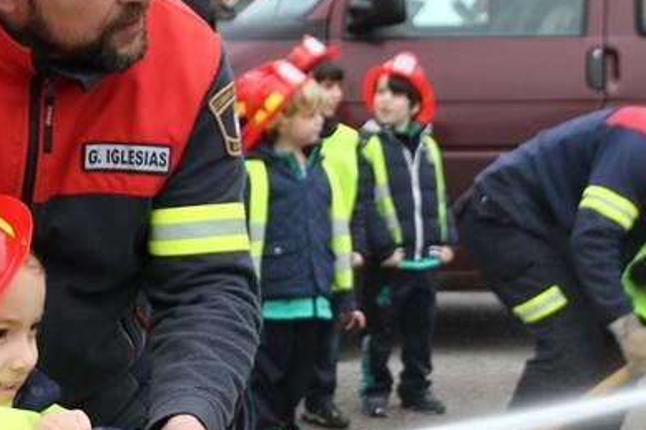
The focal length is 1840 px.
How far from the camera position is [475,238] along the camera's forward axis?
632 cm

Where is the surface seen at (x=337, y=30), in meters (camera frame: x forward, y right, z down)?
(8.28, 0.07, -0.82)

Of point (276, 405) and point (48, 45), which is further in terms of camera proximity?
point (276, 405)

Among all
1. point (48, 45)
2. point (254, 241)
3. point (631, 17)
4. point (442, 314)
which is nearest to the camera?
point (48, 45)

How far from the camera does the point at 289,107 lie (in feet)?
22.2

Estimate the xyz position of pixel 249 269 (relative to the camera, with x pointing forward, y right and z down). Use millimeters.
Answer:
(2731, -108, 81)

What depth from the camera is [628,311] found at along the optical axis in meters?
5.80

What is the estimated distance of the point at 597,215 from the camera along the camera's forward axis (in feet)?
18.9

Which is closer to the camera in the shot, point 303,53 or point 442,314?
point 303,53

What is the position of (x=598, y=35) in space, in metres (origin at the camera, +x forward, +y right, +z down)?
(8.44, 1.26, -0.82)

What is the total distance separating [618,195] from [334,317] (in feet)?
4.98

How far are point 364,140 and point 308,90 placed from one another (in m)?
0.88

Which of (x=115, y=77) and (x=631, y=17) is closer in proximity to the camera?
(x=115, y=77)

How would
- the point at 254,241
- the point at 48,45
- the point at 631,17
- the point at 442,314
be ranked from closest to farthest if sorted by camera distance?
the point at 48,45
the point at 254,241
the point at 631,17
the point at 442,314

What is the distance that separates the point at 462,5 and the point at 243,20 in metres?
1.01

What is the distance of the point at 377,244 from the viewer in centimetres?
748

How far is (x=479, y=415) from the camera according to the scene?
24.0 ft

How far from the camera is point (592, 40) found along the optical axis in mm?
8434

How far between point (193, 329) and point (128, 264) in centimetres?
13

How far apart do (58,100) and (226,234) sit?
338 mm

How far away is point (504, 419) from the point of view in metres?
3.32

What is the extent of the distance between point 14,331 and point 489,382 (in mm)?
5946

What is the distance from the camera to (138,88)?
99.6 inches
